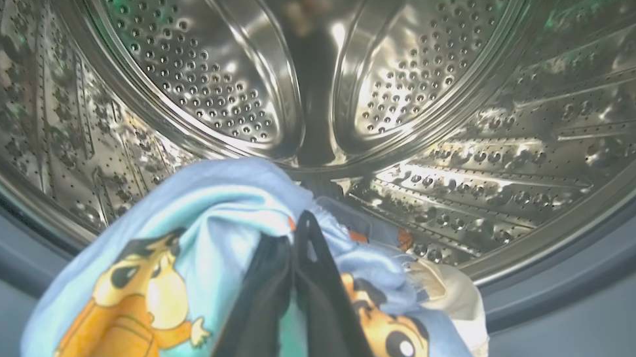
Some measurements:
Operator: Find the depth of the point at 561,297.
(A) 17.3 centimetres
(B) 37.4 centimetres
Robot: (A)
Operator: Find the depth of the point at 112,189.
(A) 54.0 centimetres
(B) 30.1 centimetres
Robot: (B)
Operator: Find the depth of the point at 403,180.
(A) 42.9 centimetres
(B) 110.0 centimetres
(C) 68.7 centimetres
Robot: (A)
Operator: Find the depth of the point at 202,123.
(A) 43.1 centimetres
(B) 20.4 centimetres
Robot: (A)
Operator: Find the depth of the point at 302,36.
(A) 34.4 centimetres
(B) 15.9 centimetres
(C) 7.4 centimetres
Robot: (A)
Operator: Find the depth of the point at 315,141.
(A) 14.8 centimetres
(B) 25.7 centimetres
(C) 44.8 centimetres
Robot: (C)
